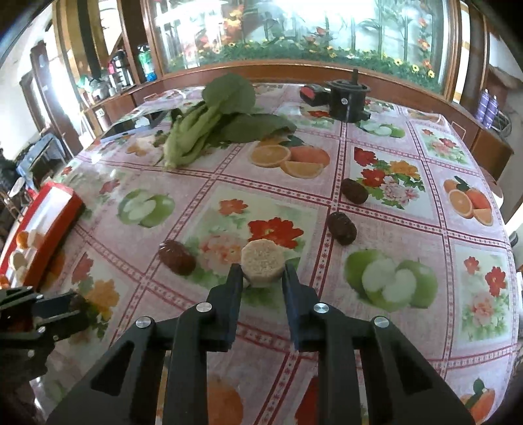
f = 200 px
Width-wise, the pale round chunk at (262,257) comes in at 23 mm.
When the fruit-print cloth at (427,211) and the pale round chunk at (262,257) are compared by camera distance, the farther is the fruit-print cloth.
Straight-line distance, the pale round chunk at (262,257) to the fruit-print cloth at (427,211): 173 mm.
